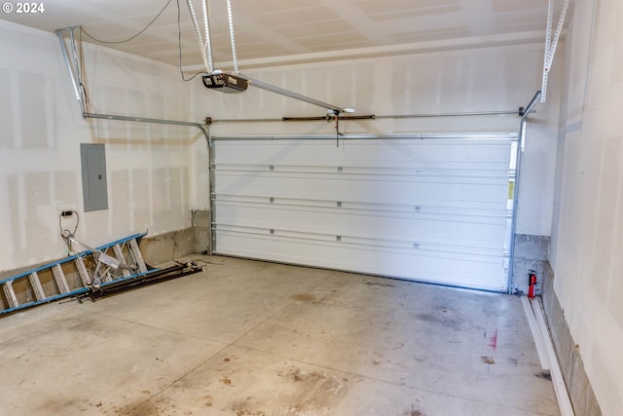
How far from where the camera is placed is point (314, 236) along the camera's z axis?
584 cm

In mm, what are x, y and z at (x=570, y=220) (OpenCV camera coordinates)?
(2016, 98, 3098)

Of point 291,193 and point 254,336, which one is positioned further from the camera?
point 291,193

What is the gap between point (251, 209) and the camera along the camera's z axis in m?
6.22

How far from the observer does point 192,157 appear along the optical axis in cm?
655

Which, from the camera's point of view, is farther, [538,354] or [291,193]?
[291,193]

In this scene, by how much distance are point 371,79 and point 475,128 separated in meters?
1.46

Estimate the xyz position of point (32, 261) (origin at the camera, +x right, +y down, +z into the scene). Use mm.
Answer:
(-3061, 588, 4375)

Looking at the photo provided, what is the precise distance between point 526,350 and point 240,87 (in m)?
3.14

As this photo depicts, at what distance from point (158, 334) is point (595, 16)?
13.6 feet

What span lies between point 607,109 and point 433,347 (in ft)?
7.12

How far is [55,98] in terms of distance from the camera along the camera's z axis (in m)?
4.48

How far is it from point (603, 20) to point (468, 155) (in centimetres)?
247

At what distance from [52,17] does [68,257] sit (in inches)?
102

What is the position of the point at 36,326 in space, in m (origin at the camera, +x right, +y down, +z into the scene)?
(-2.56, 1.11, 3.71)

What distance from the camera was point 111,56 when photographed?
5.11 meters

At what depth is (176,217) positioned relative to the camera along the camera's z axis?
6.30 metres

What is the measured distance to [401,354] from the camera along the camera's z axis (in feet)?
10.6

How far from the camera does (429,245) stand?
202 inches

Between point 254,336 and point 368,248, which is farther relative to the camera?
point 368,248

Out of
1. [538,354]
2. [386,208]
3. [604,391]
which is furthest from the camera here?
[386,208]

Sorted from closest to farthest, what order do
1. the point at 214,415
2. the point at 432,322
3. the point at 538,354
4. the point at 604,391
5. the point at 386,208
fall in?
the point at 604,391 → the point at 214,415 → the point at 538,354 → the point at 432,322 → the point at 386,208

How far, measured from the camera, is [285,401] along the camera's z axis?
257 centimetres
